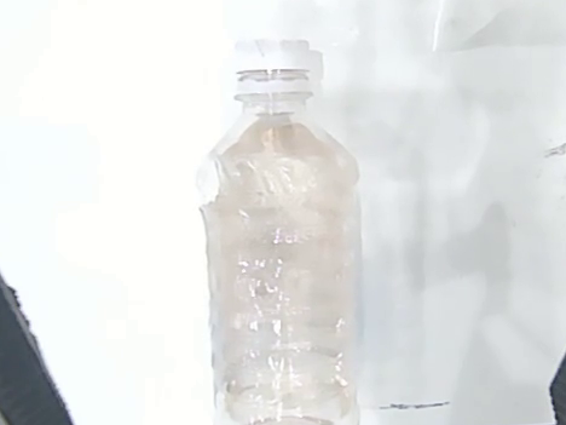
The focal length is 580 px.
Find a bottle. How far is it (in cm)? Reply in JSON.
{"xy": [278, 183], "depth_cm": 23.7}
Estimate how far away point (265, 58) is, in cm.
23.2
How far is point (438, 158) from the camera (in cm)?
27.3
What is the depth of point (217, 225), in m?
0.246
